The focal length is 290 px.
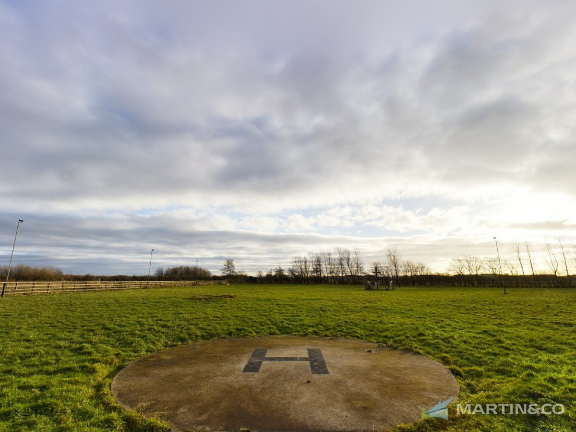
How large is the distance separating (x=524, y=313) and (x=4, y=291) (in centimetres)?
4332

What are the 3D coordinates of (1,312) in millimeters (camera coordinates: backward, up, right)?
(-17094, -5771, -17083)

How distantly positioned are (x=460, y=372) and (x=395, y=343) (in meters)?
3.07

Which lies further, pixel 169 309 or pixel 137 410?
pixel 169 309

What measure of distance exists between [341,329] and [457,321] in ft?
22.0

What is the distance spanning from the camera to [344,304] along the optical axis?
23.4 m

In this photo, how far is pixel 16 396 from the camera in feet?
19.0

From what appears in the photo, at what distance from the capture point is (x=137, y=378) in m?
7.16

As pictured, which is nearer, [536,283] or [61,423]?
[61,423]

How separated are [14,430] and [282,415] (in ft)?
14.3

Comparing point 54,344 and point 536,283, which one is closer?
point 54,344

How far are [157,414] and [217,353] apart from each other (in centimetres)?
425

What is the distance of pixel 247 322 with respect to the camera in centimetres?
1459

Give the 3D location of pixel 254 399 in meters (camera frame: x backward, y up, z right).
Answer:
(-5.88, -3.77, -0.68)

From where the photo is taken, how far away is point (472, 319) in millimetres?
15508

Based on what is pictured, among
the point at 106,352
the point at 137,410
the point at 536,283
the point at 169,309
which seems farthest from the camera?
the point at 536,283

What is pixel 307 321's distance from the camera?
15.1m

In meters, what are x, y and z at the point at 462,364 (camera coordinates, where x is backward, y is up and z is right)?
(-8.17, -4.22, 4.96)

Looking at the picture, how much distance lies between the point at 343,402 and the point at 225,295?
26.9m

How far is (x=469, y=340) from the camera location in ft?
35.2

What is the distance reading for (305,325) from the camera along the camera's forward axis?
1400 cm

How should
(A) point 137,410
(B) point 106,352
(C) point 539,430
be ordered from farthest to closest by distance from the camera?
(B) point 106,352, (A) point 137,410, (C) point 539,430

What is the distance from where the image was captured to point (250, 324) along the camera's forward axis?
14.2 metres
